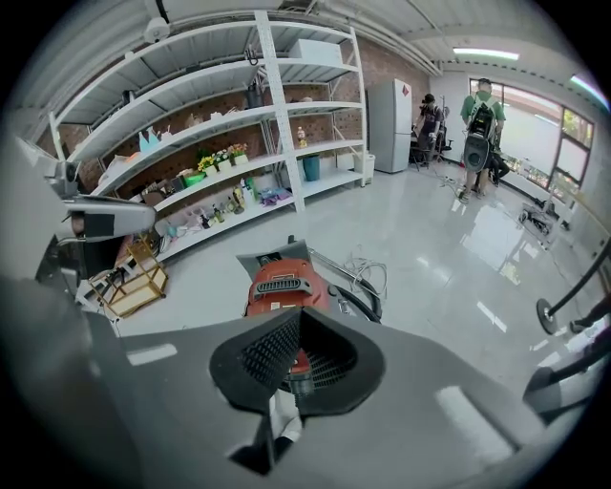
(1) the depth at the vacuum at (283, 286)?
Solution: 297 mm
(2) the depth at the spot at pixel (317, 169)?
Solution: 1499 mm
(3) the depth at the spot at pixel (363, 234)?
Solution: 1024 mm
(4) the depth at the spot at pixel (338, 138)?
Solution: 1721 mm
